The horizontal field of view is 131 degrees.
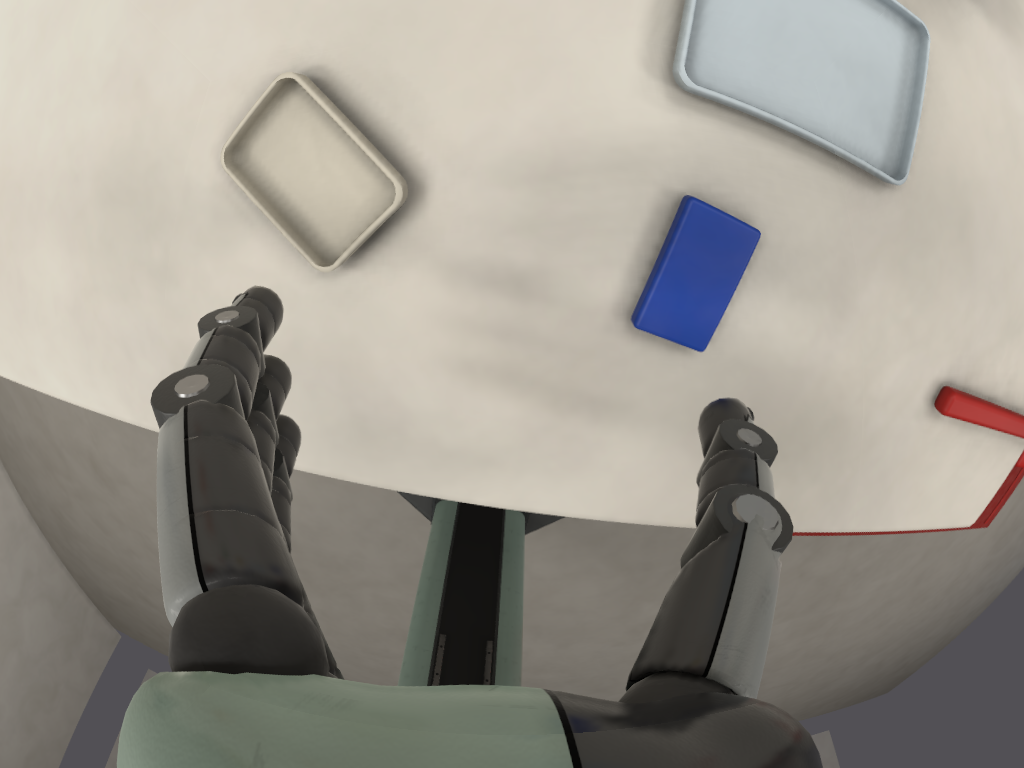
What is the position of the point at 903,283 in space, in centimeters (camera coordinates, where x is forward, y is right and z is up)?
(20.1, 24.8, 6.4)

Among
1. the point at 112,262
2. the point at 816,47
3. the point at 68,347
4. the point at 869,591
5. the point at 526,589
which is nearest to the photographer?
the point at 816,47

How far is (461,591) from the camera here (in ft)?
2.807

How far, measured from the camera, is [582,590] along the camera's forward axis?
171.0 centimetres

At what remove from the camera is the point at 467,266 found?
215 millimetres

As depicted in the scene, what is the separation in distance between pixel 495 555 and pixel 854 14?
1035 millimetres

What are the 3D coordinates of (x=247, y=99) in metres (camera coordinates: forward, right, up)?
(0.169, -0.136, 0.146)

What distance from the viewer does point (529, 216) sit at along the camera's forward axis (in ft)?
0.662

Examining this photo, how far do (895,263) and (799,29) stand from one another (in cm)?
14.9

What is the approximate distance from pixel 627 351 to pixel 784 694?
13.908ft

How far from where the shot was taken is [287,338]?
9.36 inches

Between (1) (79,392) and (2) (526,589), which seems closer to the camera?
(1) (79,392)

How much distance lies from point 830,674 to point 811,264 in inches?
168.05

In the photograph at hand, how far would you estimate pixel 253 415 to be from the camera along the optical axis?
0.100m

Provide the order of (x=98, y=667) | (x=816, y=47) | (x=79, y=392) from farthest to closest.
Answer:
(x=98, y=667), (x=79, y=392), (x=816, y=47)

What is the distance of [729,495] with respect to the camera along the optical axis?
9.2cm

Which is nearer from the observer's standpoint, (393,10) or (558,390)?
(393,10)

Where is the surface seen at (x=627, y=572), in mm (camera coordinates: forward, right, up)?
(1644, 463, -756)

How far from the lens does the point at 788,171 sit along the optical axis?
0.180 meters

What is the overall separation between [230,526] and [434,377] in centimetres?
20.4

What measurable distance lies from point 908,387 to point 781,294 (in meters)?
0.153

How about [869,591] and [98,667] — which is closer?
[869,591]

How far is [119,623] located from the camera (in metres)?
2.754
